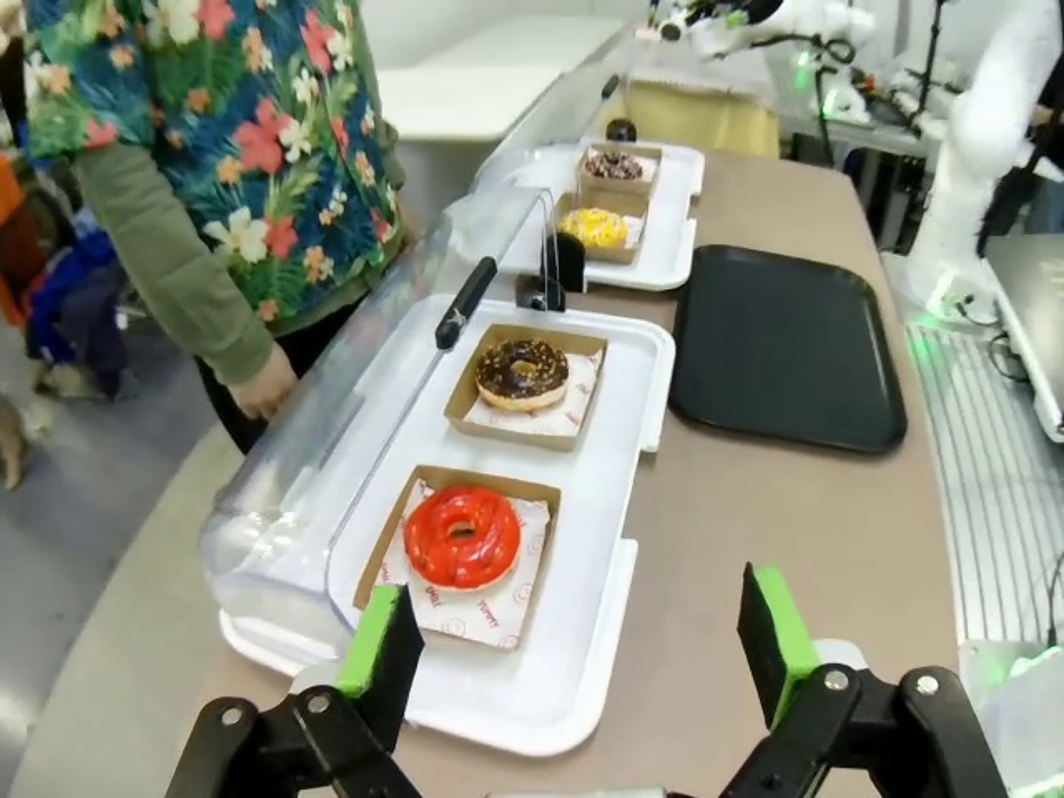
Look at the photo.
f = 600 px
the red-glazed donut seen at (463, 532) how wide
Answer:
approximately 9 cm
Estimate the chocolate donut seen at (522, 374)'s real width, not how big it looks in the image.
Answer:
approximately 9 cm
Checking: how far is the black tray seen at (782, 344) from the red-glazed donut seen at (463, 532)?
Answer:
approximately 42 cm
